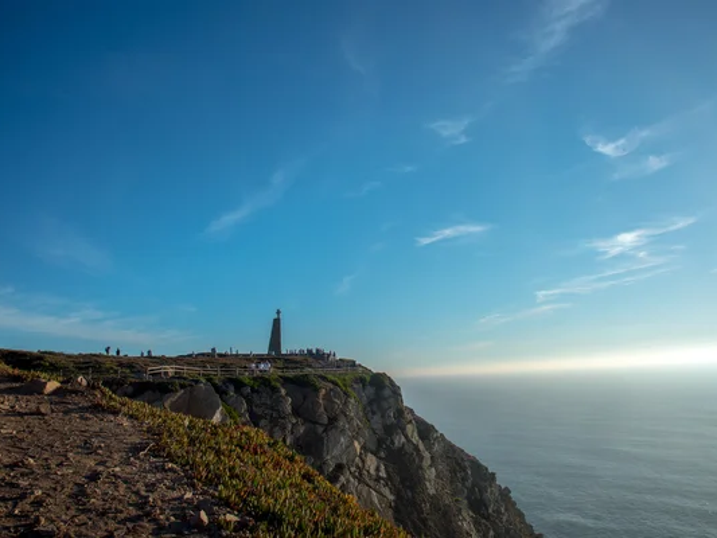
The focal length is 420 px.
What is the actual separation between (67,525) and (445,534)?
91.0 ft

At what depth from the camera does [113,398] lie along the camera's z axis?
56.1 feet

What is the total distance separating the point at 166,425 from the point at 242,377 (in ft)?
42.5

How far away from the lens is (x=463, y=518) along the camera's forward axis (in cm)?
3135

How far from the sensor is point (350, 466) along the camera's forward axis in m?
27.1

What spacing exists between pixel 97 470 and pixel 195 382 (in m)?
15.0

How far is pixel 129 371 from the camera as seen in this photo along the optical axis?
27.4 metres

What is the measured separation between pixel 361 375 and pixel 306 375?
992cm

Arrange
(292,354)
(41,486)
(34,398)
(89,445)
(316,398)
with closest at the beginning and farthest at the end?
1. (41,486)
2. (89,445)
3. (34,398)
4. (316,398)
5. (292,354)

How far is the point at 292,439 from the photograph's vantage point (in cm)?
2569

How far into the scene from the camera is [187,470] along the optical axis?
11.0 metres

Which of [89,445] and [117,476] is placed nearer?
[117,476]

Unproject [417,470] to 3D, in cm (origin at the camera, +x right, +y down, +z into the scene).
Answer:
(454, 1541, 3180)

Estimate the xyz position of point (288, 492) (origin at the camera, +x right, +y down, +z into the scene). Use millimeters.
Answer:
(-1781, 5767, 10782)

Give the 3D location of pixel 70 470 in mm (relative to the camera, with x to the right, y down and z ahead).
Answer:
(-6720, 4729, 9986)

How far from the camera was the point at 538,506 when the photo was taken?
63.8 metres

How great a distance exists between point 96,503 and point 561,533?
63045 mm

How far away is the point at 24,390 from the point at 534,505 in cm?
7058

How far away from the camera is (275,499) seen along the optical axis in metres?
10.2

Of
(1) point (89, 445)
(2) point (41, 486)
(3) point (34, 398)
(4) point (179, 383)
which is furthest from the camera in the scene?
(4) point (179, 383)

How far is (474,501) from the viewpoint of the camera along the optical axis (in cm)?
3670

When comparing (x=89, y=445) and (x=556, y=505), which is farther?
(x=556, y=505)
